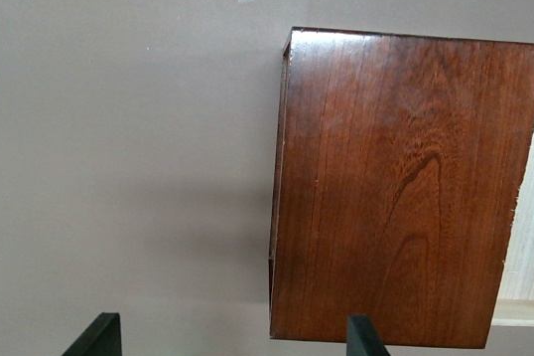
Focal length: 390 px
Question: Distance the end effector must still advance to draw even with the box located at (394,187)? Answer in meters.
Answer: The box located at (394,187) is 0.245 meters ahead.

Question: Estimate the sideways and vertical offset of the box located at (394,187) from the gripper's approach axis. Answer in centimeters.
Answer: Go 15.2 centimeters right and 3.5 centimeters up.

